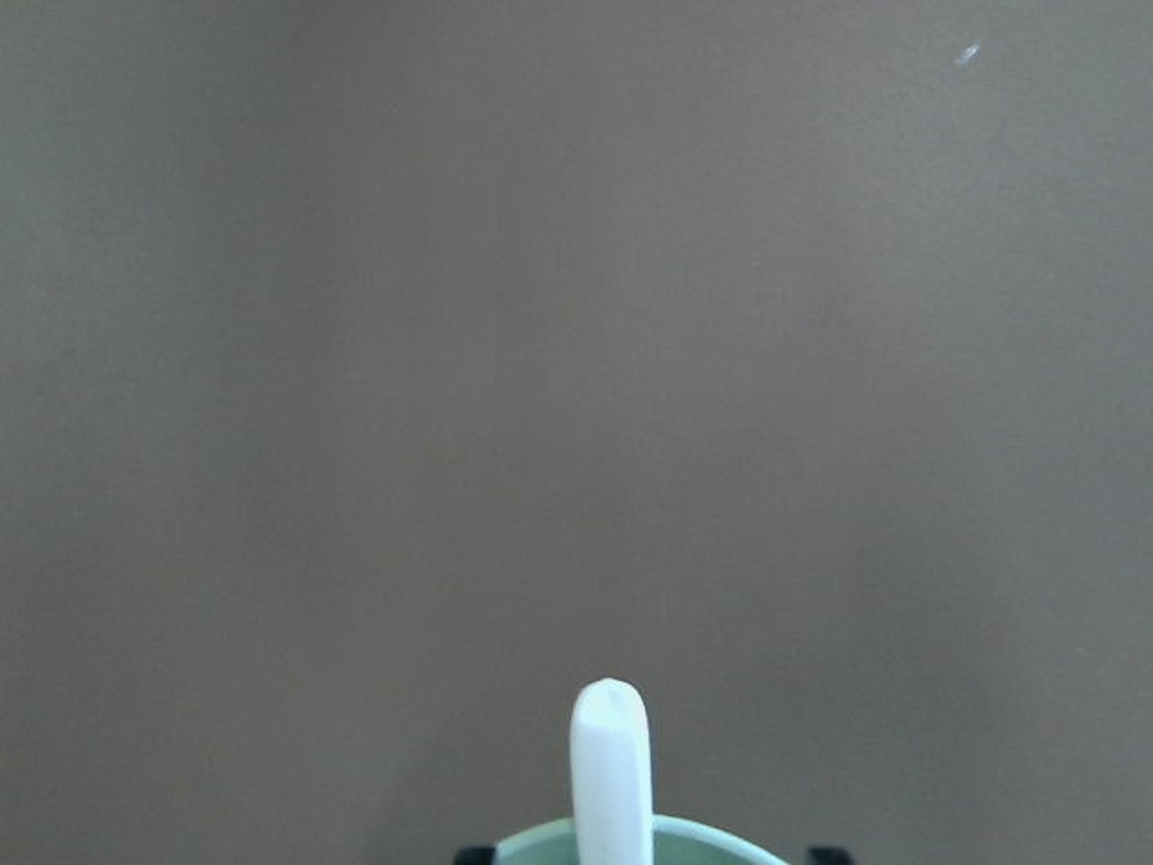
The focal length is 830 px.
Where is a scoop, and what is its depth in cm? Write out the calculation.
Location: (609, 725)
Opposite edges: (571, 775), (648, 770)
Size in pixels = sqrt((648 - 571)^2 + (775 - 770)^2) = 77 px
True size ≈ 2.2 cm
Depth = focal length * true size / size in pixels = 830 * 2.2 / 77 = 23.7 cm
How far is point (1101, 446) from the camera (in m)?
0.231
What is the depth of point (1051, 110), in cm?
25.8
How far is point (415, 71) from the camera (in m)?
0.315
